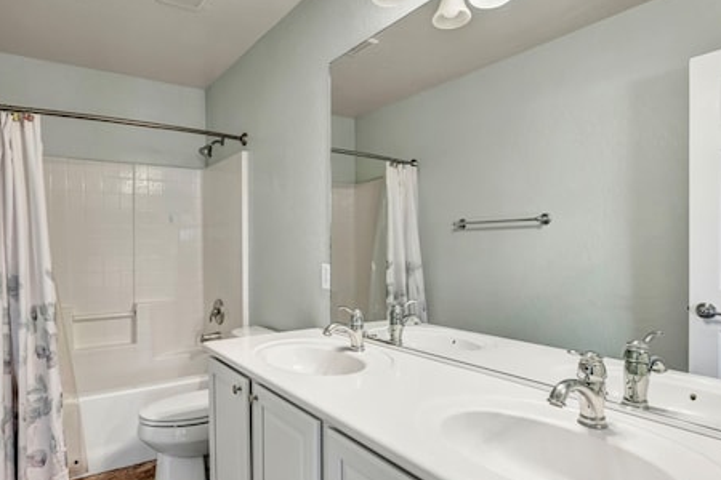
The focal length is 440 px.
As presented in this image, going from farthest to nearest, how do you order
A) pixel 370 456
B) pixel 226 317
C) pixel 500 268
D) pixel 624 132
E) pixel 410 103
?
pixel 226 317
pixel 410 103
pixel 500 268
pixel 624 132
pixel 370 456

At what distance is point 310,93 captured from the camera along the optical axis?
210 cm

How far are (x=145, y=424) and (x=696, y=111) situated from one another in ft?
7.07

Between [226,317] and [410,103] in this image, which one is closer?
[410,103]

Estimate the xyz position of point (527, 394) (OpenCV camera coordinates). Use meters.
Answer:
(0.41, 0.39, 1.16)

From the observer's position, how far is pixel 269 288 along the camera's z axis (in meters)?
2.42

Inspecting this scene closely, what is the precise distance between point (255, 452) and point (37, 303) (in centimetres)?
145

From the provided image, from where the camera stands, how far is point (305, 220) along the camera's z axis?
2149 millimetres

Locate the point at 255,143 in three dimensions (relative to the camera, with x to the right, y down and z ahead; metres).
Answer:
(-0.62, -0.56, 2.55)

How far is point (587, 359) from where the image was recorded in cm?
105

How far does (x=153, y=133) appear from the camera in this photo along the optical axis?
2.94 meters

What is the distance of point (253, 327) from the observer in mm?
2527

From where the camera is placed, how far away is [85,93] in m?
2.67

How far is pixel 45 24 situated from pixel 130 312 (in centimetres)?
177

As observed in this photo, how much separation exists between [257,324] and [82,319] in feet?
3.98

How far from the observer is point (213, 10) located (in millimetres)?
2159

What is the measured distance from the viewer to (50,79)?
2546 millimetres

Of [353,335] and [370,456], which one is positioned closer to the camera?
[370,456]

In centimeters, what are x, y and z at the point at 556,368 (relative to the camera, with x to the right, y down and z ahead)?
(50, 34, 122)

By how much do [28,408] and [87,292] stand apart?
0.95 meters

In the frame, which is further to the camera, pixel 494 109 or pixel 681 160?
pixel 494 109

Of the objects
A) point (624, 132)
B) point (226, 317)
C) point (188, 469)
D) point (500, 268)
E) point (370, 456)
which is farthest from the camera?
point (226, 317)

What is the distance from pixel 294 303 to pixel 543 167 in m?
1.36
